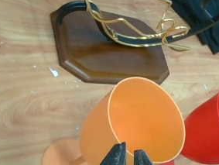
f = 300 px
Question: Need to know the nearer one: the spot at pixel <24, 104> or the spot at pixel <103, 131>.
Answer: the spot at pixel <103, 131>

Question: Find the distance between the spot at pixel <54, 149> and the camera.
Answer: 38.1 cm

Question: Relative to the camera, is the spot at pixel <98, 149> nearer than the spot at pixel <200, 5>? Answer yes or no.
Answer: yes

